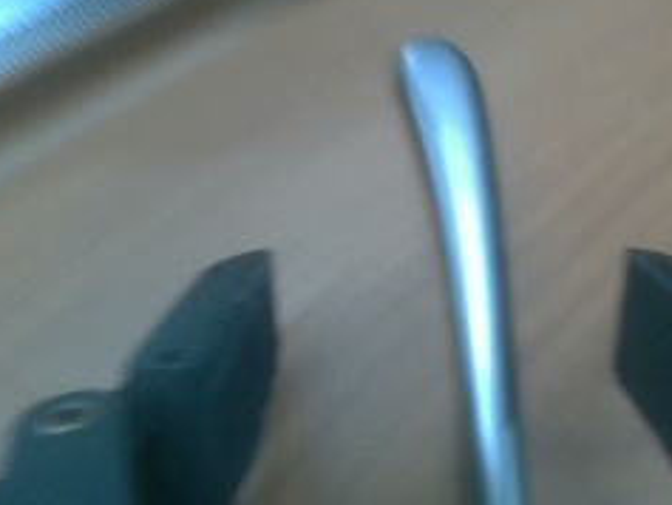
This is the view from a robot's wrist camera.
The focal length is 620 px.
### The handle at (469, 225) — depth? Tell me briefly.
That's 0.133 meters.

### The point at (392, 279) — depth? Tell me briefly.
That's 0.130 meters.

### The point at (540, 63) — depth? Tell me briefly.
That's 0.149 meters.

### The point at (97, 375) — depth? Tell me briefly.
That's 0.123 meters.

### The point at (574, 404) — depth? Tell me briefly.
That's 0.122 meters.

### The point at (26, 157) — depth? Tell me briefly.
That's 0.137 meters.

